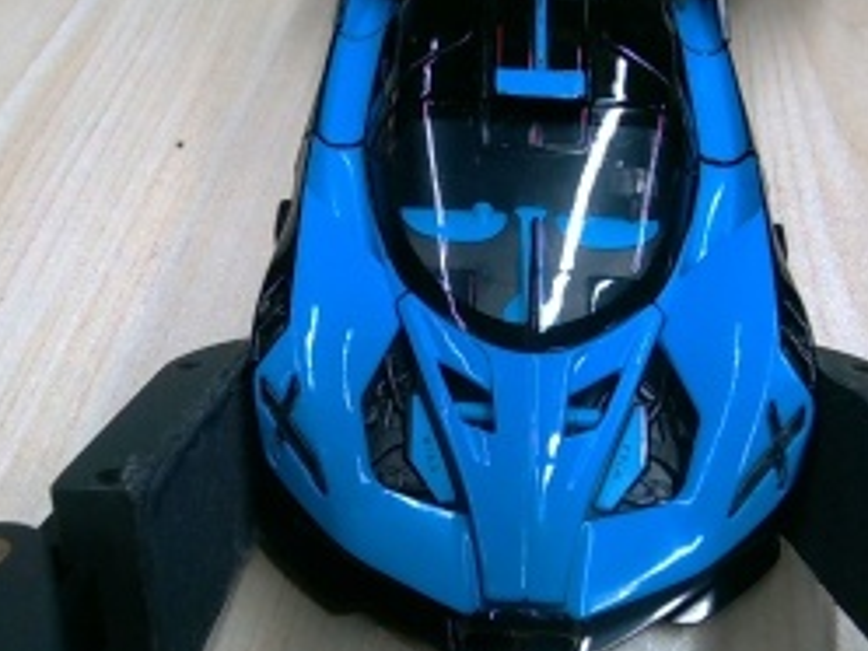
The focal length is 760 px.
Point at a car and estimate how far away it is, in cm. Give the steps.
Pixel: (533, 376)
Endpoints: (264, 292), (796, 292)
Span in pixels = 796 - 264 = 532 px
True span ≈ 6.0 cm
Depth = focal length · true span / span in pixels = 760 · 6.0 / 532 = 8.6 cm
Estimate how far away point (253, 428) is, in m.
0.09
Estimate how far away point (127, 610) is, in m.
0.06
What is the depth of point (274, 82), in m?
0.15
